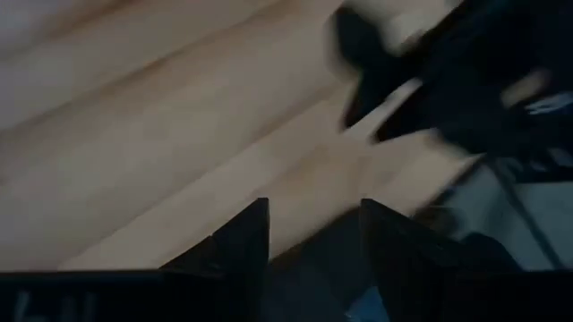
Which would the camera see as farther away: the spot at pixel (257, 287) or the spot at pixel (30, 44)? -> the spot at pixel (30, 44)
How far into the scene is the spot at pixel (138, 93), counting from the camera? Report lengths in centimeters. A rough figure will do. Spell it out. -> thirty-two centimetres
Which lies at a shorter distance from the camera: the spot at pixel (329, 98) or the spot at pixel (254, 295)? -> the spot at pixel (254, 295)
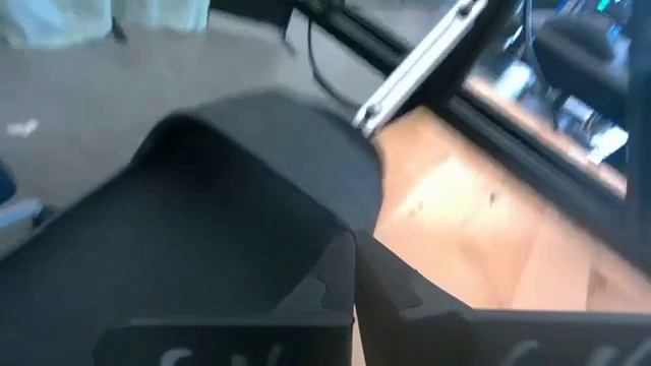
Which would the camera see as farther away: the spot at pixel (486, 179) or the spot at pixel (58, 120)? -> the spot at pixel (58, 120)
How far into the scene is the spot at pixel (422, 266), counting from the camera? Report lengths in centimeters. A rough figure will do. Spell it out. -> nineteen centimetres
Which lies at a shorter distance from the camera: the spot at pixel (100, 124) or the spot at pixel (470, 45)? -> the spot at pixel (470, 45)
